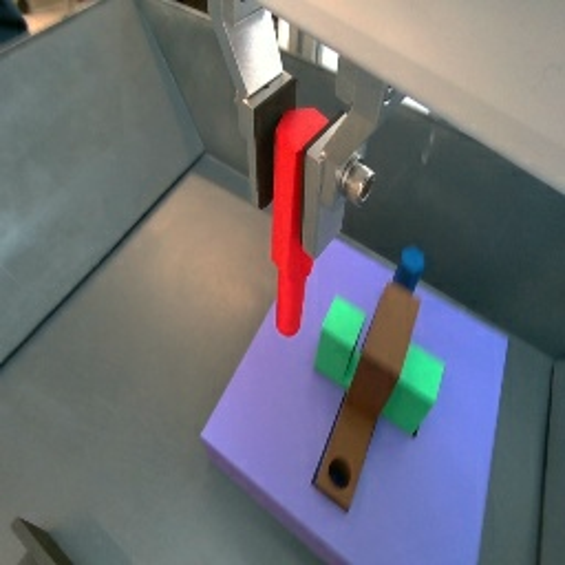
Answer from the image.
Operator: checking depth order, the surface at (x=49, y=47) or the surface at (x=232, y=440) nearer the camera?
Robot: the surface at (x=232, y=440)
Operator: Could you figure out which of the surface at (x=98, y=283) and the surface at (x=190, y=435) is farther away?
Robot: the surface at (x=98, y=283)
Operator: The surface at (x=98, y=283) to the surface at (x=49, y=47), how far? A rough figure will do. Spell it out.
Robot: twenty-four centimetres
Operator: Distance from camera: which is greater, the surface at (x=254, y=104) or the surface at (x=179, y=338)?
Robot: the surface at (x=179, y=338)
Operator: Say the depth of the surface at (x=347, y=276). A rough figure will do. Spell it out.
Robot: thirty-nine centimetres
